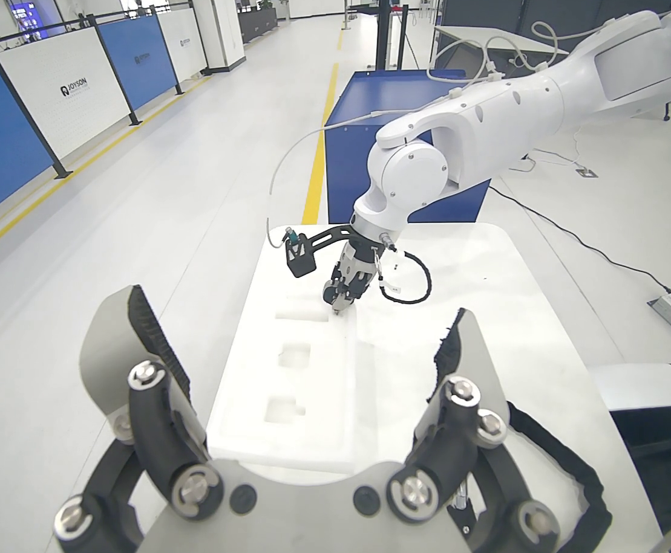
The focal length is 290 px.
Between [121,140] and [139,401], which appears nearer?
[139,401]

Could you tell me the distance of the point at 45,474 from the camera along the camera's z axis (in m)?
0.79

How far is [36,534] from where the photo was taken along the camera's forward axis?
26.07 inches

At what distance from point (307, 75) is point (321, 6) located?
3349 millimetres

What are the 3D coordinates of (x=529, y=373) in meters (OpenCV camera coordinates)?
(0.310, 0.155, 0.471)

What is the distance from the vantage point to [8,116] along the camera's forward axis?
2017mm

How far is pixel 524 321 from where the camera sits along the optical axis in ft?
1.79

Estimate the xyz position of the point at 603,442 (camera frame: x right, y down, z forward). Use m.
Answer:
(0.373, 0.228, 0.389)

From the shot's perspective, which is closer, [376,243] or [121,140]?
[376,243]

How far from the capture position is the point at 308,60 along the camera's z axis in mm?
5271

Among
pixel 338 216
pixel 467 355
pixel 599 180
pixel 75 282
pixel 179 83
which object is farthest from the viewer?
pixel 179 83

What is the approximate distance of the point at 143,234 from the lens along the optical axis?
180.4 cm

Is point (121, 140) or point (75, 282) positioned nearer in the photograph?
point (75, 282)

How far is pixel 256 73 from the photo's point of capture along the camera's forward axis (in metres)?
4.98

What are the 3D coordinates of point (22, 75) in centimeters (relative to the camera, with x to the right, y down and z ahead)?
(-266.6, -175.9, 209.2)

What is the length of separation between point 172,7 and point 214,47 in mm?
832

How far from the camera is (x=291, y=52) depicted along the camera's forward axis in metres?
5.68

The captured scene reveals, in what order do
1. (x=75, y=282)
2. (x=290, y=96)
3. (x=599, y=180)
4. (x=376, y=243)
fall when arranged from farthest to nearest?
(x=290, y=96), (x=599, y=180), (x=75, y=282), (x=376, y=243)

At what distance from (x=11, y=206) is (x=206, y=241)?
2143 millimetres

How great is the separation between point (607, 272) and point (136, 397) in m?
2.03

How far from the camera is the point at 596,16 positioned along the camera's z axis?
2994 mm

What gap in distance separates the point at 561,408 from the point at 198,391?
3.564 ft

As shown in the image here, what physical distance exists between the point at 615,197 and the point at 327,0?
23.823 ft
